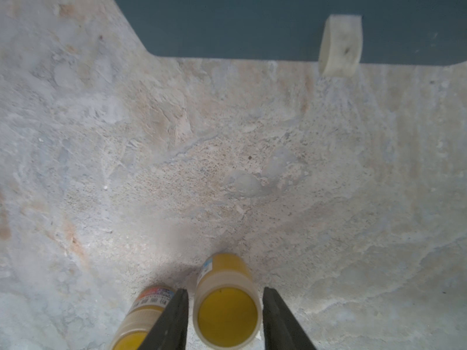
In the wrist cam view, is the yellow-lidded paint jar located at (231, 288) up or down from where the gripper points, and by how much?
Up 0.3 inches.
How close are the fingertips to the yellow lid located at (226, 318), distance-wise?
0.3 inches.
